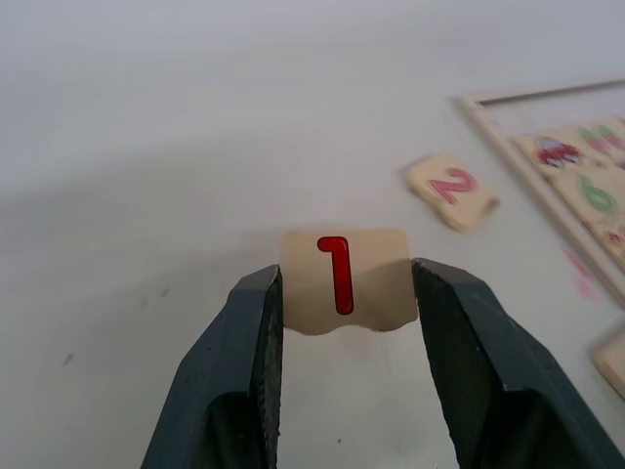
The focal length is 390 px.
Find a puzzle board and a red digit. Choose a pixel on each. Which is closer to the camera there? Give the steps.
Puzzle board: at (559, 134), depth ≈ 19.3 cm
Red digit: at (335, 244), depth ≈ 10.3 cm
Compare the depths: 10.3 < 19.3
Closer: red digit
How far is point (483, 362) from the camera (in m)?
0.06
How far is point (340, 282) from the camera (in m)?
0.10
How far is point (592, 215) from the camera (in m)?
0.17
